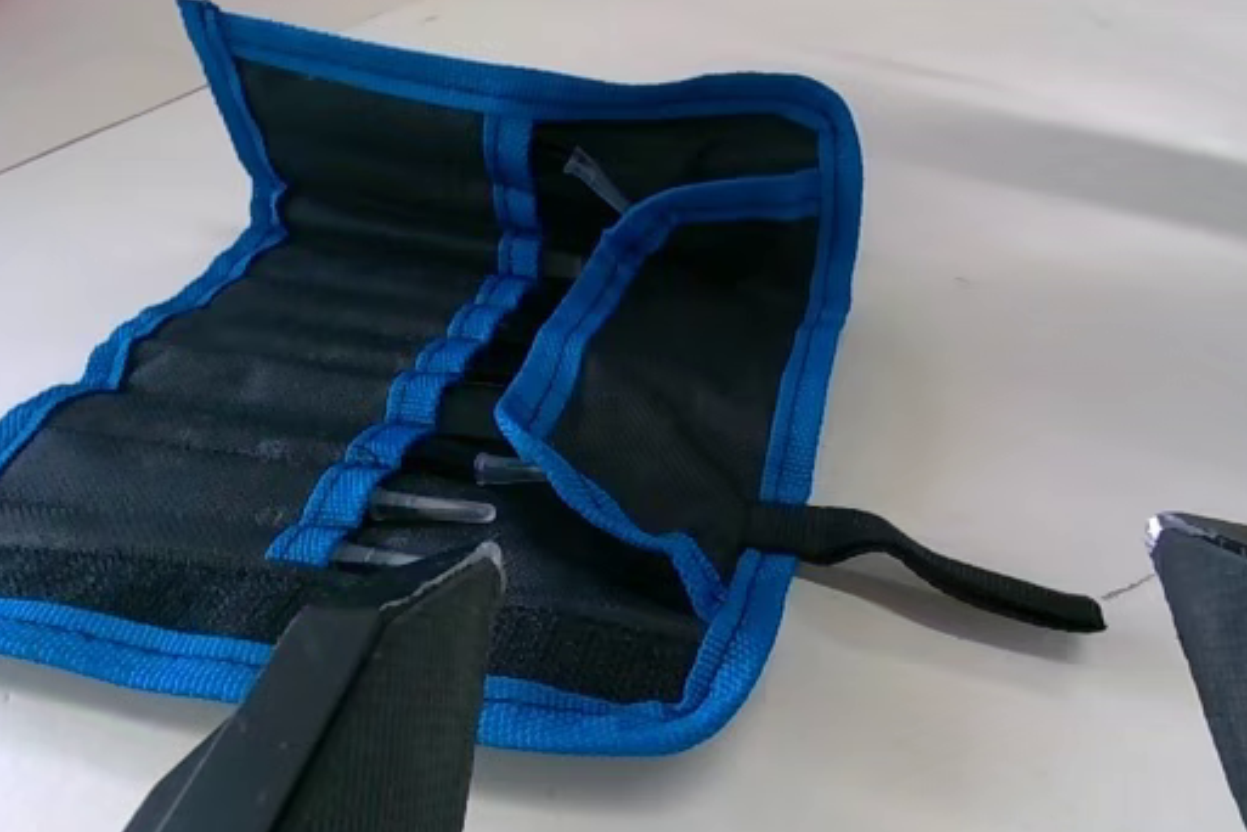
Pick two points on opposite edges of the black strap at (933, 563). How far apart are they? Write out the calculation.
Physical size: about 6.9 cm
Opposite edges: (749, 513), (1098, 608)
Size in pixels = sqrt((1098 - 749)^2 + (608 - 513)^2) = 362 px
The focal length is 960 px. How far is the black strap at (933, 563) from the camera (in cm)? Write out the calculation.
Depth = focal length * physical size / size in pixels = 960 * 6.9 / 362 = 18.3 cm
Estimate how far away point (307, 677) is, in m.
0.07
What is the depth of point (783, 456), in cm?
20.1
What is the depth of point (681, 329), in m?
0.22
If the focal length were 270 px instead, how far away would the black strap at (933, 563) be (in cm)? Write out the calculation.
Depth = focal length * physical size / size in pixels = 270 * 6.9 / 362 = 5.1 cm
